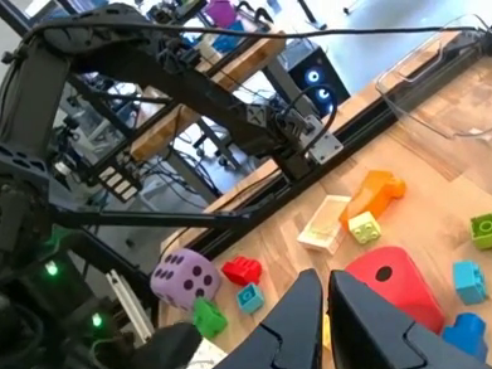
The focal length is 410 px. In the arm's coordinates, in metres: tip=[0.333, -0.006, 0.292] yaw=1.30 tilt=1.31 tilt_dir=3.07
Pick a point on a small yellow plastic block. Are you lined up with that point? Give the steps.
Small yellow plastic block: pixel (365, 231)
Going straight down, the gripper lands: below the picture
Error right in the picture: about -0.091 m
Error up in the picture: about 0.343 m
Picture right, in the arm's axes = (cos(yaw), sin(yaw)) = (cos(1.30), sin(1.30)) = (0.267, 0.964)
Picture up, in the arm's axes = (-sin(yaw), cos(yaw)) = (-0.964, 0.267)
Move = error right * picture right + error up * picture up = -0.091 * (0.267, 0.964) + 0.343 * (-0.964, 0.267) = (-0.355, 0.004) m
New position = tip + move = (0.333, -0.006) + (-0.355, 0.004) = (-0.022, -0.002) m
Distance to move = sqrt((-0.355)^2 + 0.004^2) = 0.355 m
Lined up (within 0.02 m)? 0.355 >= 0.02, so no
